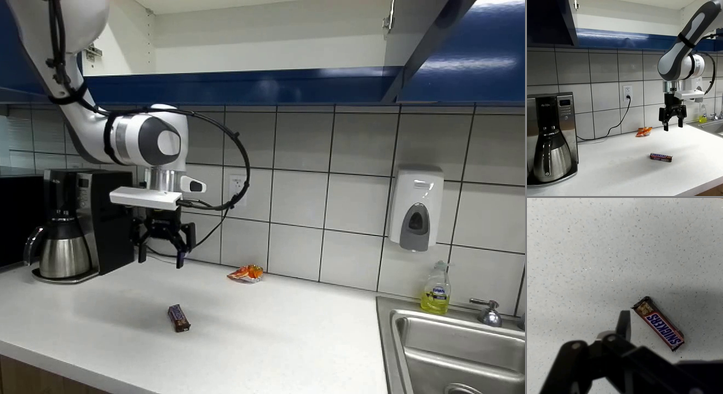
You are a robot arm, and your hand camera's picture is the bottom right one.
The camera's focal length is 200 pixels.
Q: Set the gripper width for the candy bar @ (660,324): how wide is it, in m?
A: 0.031 metres
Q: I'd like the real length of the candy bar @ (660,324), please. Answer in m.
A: 0.110 metres
